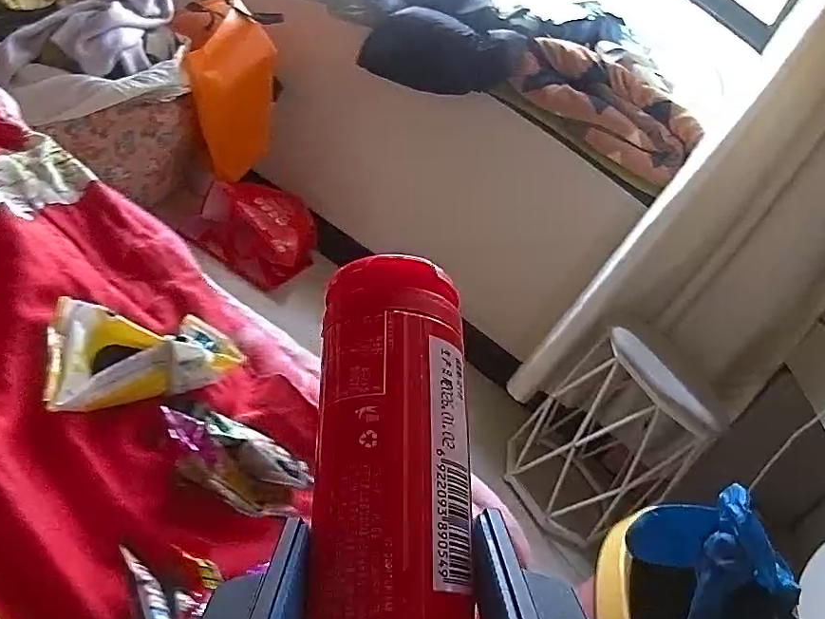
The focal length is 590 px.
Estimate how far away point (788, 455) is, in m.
1.254
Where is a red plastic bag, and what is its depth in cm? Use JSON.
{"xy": [260, 231], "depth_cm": 136.7}
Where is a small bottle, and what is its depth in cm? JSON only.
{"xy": [392, 595], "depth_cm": 10.3}
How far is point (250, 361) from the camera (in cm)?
36.4
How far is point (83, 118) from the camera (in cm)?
105.3
